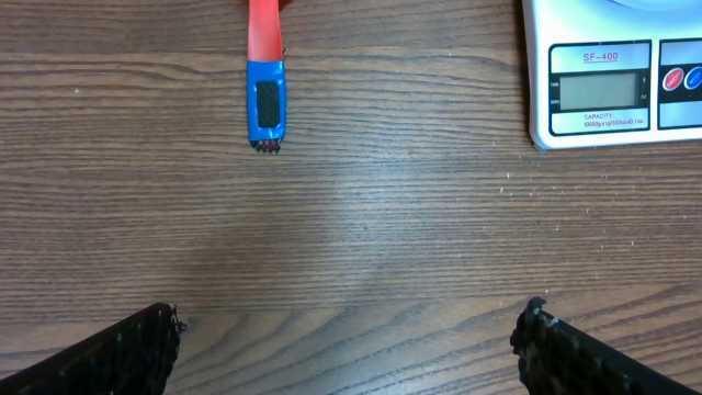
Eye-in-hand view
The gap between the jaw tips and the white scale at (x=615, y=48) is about 240 millimeters.
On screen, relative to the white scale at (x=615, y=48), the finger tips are lower.
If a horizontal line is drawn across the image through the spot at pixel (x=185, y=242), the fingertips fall below it.
